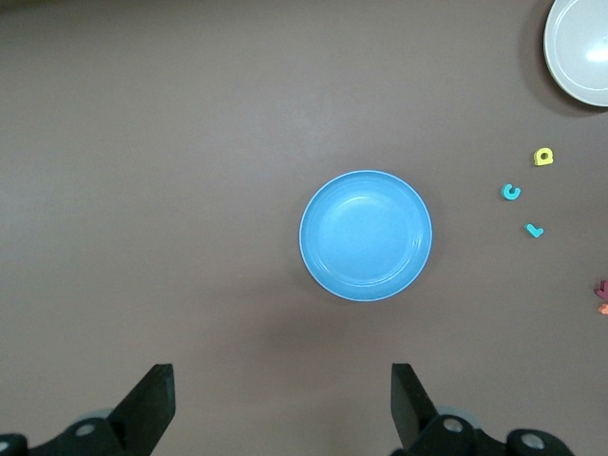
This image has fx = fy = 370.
(1) I want to touch the blue plate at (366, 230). How should I move, in my own frame?
Solution: The move is 10.0 centimetres right, 2.9 centimetres up and 40.6 centimetres forward.
